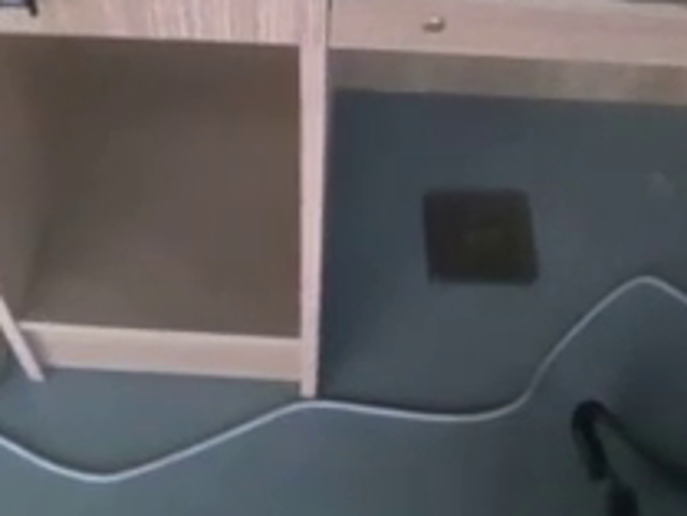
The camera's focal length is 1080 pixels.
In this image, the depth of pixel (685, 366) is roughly 112 cm.
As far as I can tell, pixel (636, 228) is 120 cm from the camera.
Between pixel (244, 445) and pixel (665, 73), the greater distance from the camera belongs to pixel (665, 73).
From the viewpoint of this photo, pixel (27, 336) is 99 cm away.
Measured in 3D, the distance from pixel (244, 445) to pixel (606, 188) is 49 cm.
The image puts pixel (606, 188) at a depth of 122 cm.
